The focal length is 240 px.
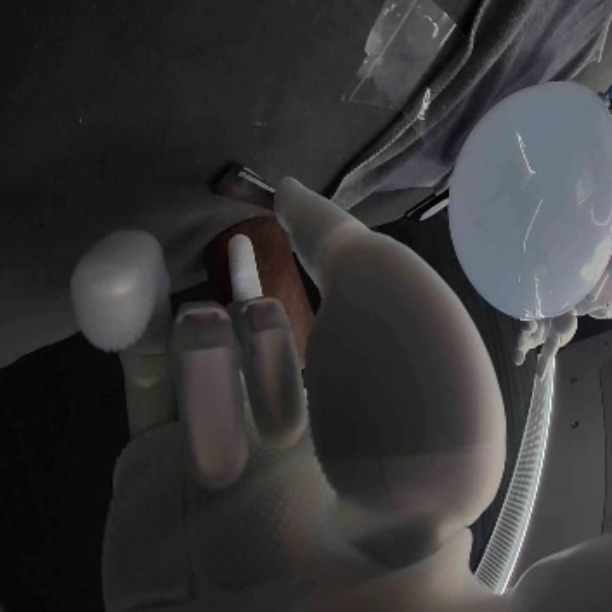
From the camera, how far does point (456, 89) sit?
10.1 cm

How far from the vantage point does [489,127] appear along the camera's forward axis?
139 millimetres

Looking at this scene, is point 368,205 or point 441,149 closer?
point 441,149

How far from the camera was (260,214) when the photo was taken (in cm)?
18.7

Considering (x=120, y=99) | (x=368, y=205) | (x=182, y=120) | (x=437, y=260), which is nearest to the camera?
(x=120, y=99)

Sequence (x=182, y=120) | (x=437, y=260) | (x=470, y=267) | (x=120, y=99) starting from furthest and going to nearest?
(x=437, y=260) → (x=470, y=267) → (x=182, y=120) → (x=120, y=99)

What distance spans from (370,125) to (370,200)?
0.141 m

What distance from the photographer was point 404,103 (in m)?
0.124

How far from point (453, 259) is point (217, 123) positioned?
1.345 meters

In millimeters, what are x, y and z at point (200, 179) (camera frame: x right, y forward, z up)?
(-62, 118, 58)

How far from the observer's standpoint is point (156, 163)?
0.092 metres

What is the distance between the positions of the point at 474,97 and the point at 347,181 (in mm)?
126

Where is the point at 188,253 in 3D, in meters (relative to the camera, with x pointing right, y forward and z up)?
(-0.104, 0.186, 0.035)

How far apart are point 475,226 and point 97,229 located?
0.281m

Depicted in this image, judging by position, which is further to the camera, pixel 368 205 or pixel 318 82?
pixel 368 205

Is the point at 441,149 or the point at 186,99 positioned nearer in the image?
the point at 186,99

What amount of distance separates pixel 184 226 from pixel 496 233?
0.794ft

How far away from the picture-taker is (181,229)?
15.1 centimetres

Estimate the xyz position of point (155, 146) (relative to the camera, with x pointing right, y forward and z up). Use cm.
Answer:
(-7.0, 8.3, 5.8)

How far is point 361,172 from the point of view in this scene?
18.2 cm

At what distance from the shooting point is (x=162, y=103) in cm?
6.7

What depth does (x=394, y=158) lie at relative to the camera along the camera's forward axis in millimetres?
172

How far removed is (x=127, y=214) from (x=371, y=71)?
0.502ft
